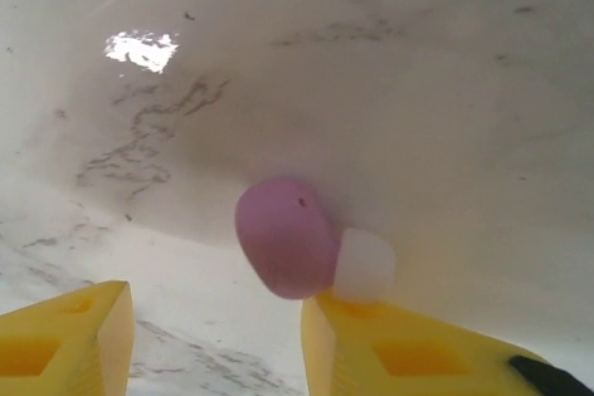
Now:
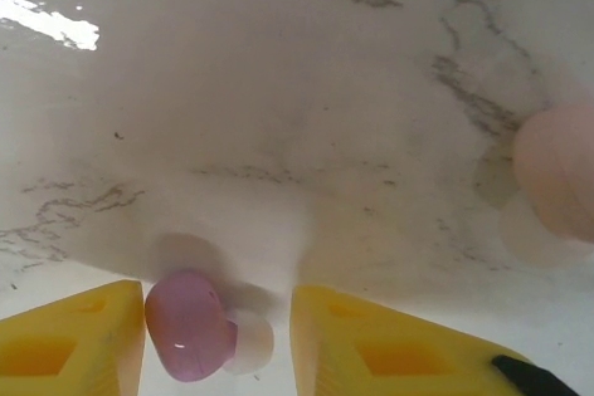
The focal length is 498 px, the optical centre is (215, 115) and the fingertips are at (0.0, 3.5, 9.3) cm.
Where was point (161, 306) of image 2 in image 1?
[251, 216]
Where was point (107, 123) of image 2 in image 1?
[175, 4]
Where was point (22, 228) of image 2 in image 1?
[121, 147]
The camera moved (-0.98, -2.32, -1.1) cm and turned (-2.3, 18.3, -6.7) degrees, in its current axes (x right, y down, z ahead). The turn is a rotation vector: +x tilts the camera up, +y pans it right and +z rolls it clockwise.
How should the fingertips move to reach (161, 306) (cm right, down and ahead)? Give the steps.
Match in image 1: (251, 216)
Lens distortion: small
With the camera's turn undone = (251, 216) rotated by (2.3, -18.3, 6.7) degrees = (79, 192)
Parallax in y = 192 - 306 = -114 px
Pixels from centre = 192 - 115 = 77 px
Depth = (focal length × move down - pixels from centre × move ahead) / parallax = (498 × (-2.32) - 77 × (-1.1)) / (-114) = (-1155.36 - (-84.7)) / (-114) = -1070.66 / (-114) = 9.4 cm
Right of the camera = (x - centre x) × depth / focal length = (161 - 215) × 9.4 / 498 = -1.0 cm
Down from the camera = (y - centre y) × depth / focal length = (306 - 115) × 9.4 / 498 = 3.6 cm
Offset = (right, down, depth) - fingertips = (-1.0, 3.6, 9.4) - (0.0, 3.5, 9.3) = (-1.0, 0.1, 0.1) cm
Between the fingers? yes
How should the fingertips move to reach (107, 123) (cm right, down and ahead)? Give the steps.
Match in image 1: (175, 4)
Lens distortion: small
With the camera's turn undone = (175, 4) rotated by (2.3, -18.3, 6.7) degrees = (20, -41)
Parallax in y = -41 - 123 = -164 px
Pixels from centre = -41 - 115 = -156 px
Depth = (focal length × move down - pixels from centre × move ahead) / parallax = (498 × (-2.32) - (-156) × (-1.1)) / (-164) = (-1155.36 - 171.6) / (-164) = -1326.96 / (-164) = 8.1 cm
Right of the camera = (x - centre x) × depth / focal length = (107 - 215) × 8.1 / 498 = -1.8 cm
Down from the camera = (y - centre y) × depth / focal length = (123 - 115) × 8.1 / 498 = 0.1 cm
Offset = (right, down, depth) - fingertips = (-1.8, 0.1, 8.1) - (0.0, 3.5, 9.3) = (-1.8, -3.4, -1.2) cm
Between the fingers? no
